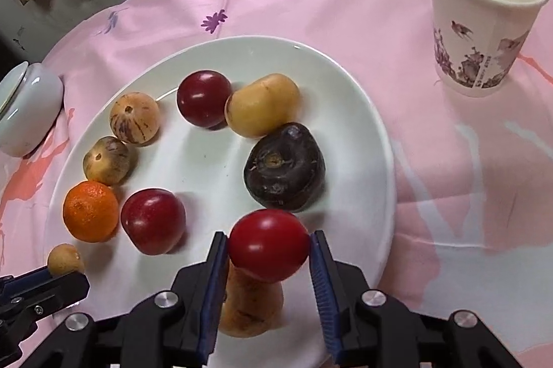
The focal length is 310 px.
**Question:** If someone at the camera is told to take the rightmost of the two, which do they pick, the cup or the speckled fruit seen at (x=247, y=310)?
**Answer:** the cup

**Question:** If you pull the cup toward the centre of the photo, on which side of it are you, left or right?
**Answer:** left

**Question:** With image rows numbered from the top starting at zero, is the row number of the cup smaller than that of the dark fruit seen at (x=285, y=166)?
**Answer:** yes

